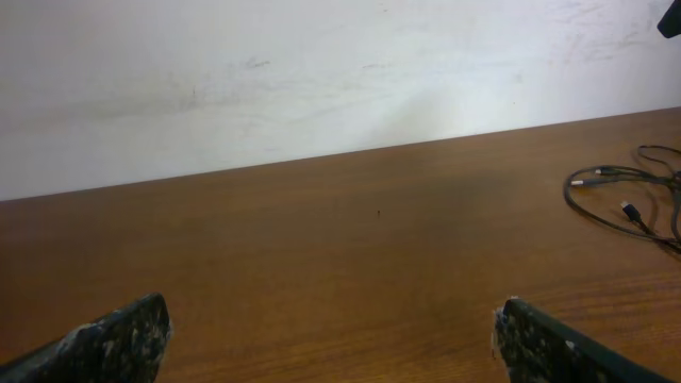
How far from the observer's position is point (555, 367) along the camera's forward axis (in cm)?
7.4

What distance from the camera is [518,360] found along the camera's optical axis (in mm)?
87

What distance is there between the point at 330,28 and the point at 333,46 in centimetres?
2.7

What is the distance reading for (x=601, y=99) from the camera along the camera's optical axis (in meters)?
0.655

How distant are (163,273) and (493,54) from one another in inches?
23.62

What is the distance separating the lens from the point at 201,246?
42.4 centimetres

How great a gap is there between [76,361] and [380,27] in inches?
22.59

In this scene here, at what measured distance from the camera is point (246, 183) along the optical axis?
0.562m

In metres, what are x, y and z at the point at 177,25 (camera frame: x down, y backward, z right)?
(-0.245, -0.500, -0.240)

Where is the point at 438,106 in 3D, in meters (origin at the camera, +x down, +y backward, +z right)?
(-0.153, -0.619, 0.175)

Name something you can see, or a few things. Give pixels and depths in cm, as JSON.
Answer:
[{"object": "white wall", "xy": [320, 75], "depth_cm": 56.4}]

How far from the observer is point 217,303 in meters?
0.339

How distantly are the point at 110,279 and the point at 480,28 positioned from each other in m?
0.638

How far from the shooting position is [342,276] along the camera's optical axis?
0.358 metres

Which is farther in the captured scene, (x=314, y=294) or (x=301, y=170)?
(x=301, y=170)

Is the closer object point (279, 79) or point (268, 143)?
point (279, 79)

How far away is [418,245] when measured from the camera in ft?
1.280

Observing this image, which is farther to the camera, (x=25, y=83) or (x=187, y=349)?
(x=25, y=83)
